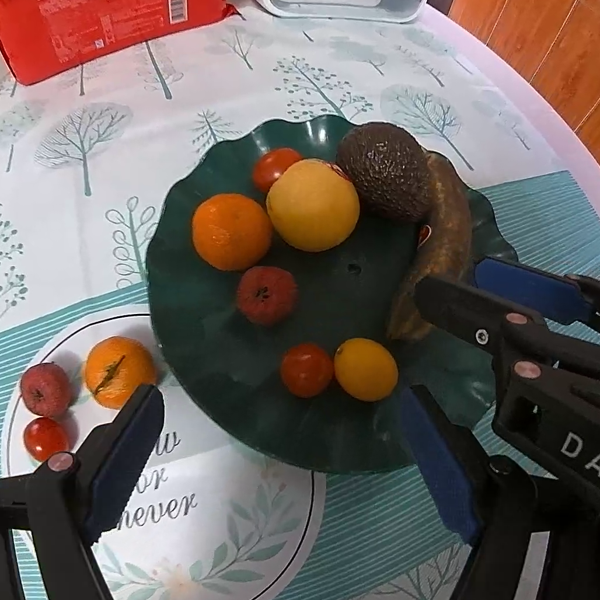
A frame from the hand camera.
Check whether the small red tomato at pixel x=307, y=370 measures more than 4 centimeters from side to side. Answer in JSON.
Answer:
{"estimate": false}
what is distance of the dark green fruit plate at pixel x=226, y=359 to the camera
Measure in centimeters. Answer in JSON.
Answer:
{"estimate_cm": 18.8}
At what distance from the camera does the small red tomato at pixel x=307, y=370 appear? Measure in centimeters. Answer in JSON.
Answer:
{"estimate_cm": 17.5}
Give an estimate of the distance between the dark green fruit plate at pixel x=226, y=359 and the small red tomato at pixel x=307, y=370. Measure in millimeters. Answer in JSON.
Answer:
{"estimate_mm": 44}
